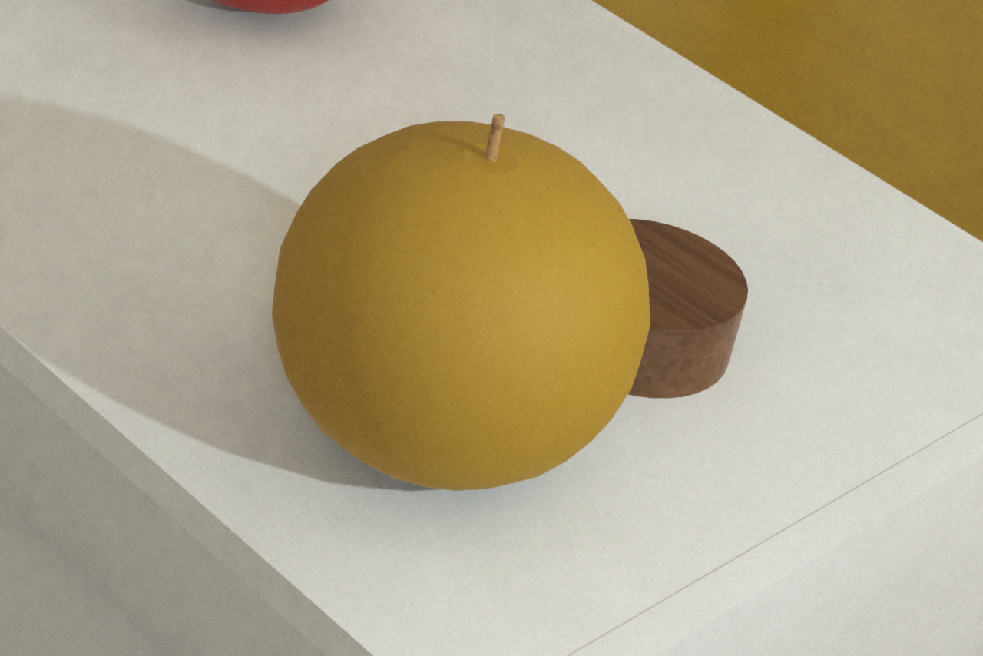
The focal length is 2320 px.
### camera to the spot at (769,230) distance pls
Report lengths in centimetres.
63

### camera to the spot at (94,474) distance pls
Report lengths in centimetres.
67

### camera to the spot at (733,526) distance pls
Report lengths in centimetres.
52

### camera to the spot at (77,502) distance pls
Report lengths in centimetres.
69

